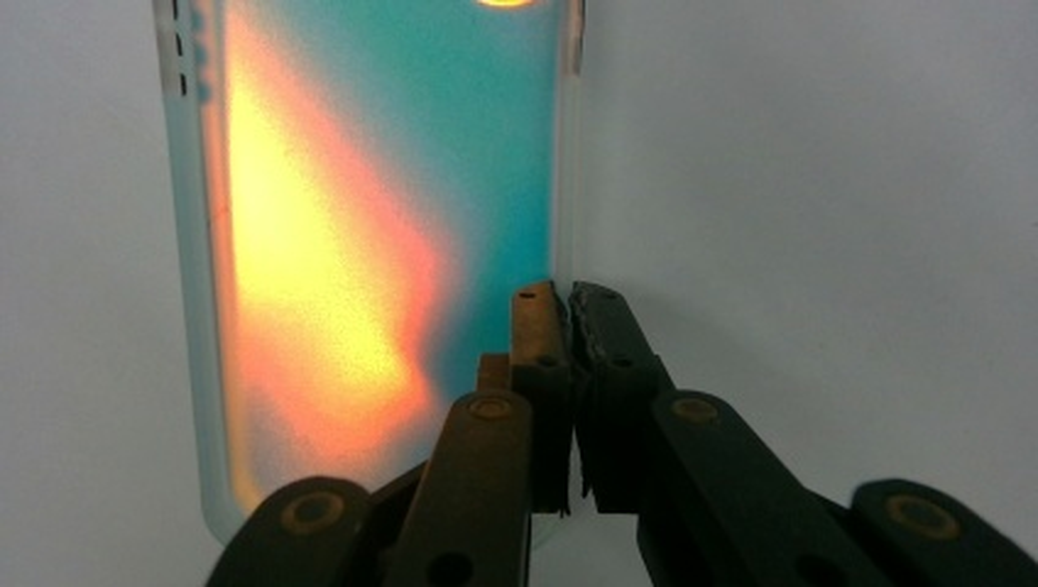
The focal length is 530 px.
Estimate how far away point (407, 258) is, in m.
0.11
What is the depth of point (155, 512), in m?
0.12
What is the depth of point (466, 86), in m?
0.10
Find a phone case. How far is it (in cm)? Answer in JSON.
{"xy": [365, 116], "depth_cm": 10.2}
